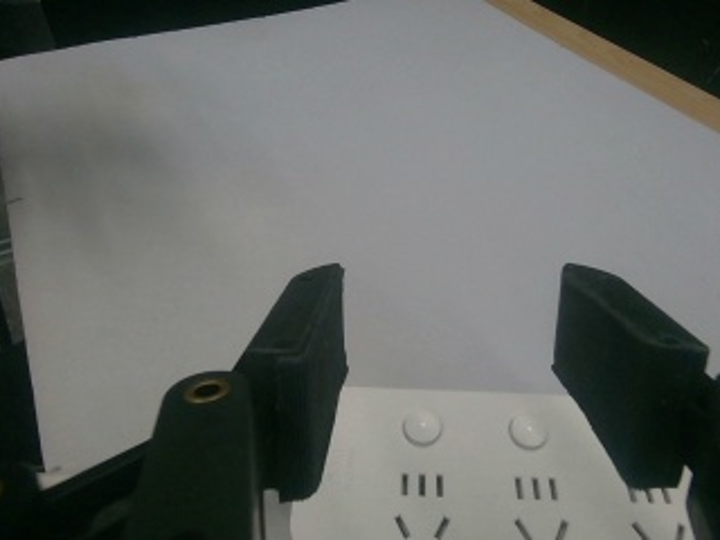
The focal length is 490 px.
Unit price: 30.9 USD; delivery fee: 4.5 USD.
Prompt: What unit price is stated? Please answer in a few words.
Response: 30.9 USD

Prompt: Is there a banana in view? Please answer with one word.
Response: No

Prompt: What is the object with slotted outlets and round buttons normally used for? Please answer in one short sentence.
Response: It is normally used to supply electricity to several plugged-in devices.

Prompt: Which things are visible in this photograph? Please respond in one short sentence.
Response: A white power strip, a large white sheet, a light wooden edge and two black gripper fingers are visible.

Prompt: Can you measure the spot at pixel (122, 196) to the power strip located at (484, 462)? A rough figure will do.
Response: About 283 mm

